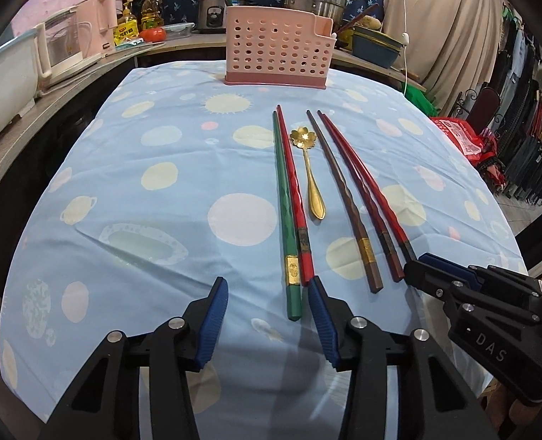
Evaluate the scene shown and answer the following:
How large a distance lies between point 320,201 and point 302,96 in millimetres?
224

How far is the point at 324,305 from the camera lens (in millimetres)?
92

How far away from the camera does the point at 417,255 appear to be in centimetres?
15.1

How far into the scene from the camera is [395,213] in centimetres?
17.5

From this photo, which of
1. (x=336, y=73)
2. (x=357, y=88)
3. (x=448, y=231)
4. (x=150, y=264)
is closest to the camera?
(x=150, y=264)

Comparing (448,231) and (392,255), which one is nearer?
(392,255)

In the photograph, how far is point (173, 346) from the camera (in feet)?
0.199

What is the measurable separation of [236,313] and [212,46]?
28.89 inches

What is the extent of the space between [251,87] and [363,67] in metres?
0.633

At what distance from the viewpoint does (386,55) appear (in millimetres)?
585

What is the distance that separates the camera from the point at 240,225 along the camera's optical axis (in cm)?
15.1

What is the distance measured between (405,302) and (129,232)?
0.206m

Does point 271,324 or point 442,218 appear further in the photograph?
point 442,218

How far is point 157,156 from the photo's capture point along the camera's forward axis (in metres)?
0.187

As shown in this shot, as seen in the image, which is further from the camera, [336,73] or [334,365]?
[336,73]

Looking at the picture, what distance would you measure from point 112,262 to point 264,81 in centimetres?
34.9

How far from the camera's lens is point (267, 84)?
32.3 centimetres

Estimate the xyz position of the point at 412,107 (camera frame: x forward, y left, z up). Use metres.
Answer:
(0.409, -0.354, 0.282)

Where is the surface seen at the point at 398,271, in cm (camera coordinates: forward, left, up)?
(13.7, -9.3, -3.7)

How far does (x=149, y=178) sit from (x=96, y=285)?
10.2 centimetres

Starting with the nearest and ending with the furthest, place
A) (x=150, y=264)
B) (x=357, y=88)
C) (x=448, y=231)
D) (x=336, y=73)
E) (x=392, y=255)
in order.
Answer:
(x=150, y=264) < (x=392, y=255) < (x=448, y=231) < (x=357, y=88) < (x=336, y=73)

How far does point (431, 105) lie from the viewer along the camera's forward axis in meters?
0.851

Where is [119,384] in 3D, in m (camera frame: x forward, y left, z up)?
(0.040, 0.046, -0.050)
